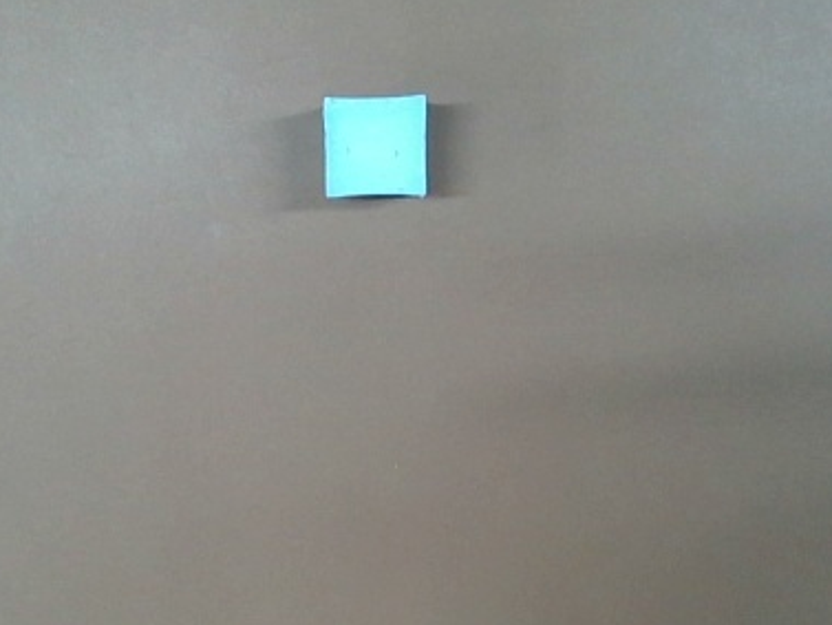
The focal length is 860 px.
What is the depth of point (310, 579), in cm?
63.7
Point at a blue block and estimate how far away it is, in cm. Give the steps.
Pixel: (374, 135)
Opposite edges: (326, 148), (425, 145)
Size in the image = √((425 - 326)² + (148 - 145)²) = 99 px
True size ≈ 6.0 cm
Distance = focal length · true size / size in the image = 860 · 6.0 / 99 = 52.1 cm
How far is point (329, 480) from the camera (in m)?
0.62
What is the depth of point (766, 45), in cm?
53.4
